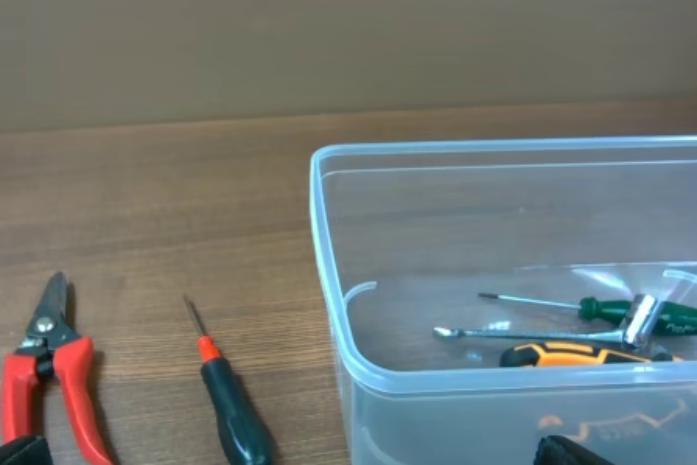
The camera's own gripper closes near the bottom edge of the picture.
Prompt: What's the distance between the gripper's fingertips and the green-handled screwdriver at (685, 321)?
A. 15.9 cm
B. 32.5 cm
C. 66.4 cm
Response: B

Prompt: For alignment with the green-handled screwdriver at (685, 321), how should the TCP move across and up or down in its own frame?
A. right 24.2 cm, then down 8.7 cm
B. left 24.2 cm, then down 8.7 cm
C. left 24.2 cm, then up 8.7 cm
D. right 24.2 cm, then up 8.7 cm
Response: A

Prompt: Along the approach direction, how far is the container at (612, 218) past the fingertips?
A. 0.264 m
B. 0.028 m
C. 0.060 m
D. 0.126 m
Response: A

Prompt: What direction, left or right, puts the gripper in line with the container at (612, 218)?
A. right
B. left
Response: A

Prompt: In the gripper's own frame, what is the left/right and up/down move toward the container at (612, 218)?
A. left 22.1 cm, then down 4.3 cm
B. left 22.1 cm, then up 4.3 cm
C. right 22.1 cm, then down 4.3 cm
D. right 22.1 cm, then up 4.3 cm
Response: C

